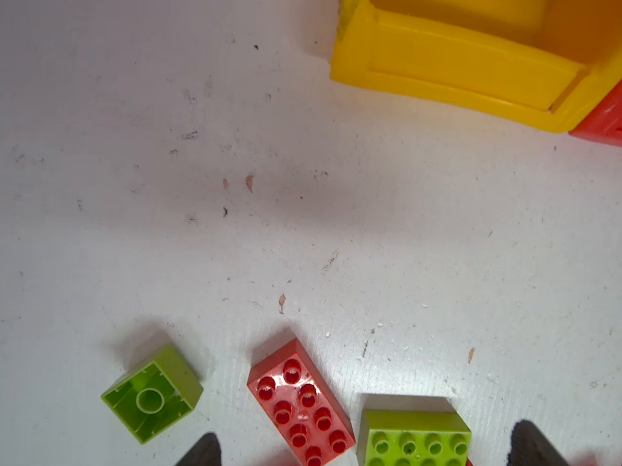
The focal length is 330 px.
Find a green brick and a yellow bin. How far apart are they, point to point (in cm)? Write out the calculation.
Green brick: pixel (153, 397), depth: about 16.8 cm
Yellow bin: pixel (518, 52), depth: about 13.4 cm
Offset across the image: about 22.4 cm
Depth offset = 16.8 - 13.4 = 3.4 cm
Total distance = sqrt(offset across the image^2 + depth offset^2) = sqrt(22.4^2 + 3.4^2) = 22.7 cm
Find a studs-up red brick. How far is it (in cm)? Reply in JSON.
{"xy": [292, 392], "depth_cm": 17.5}
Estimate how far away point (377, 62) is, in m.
0.14
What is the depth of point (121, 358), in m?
0.18
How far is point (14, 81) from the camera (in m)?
0.15
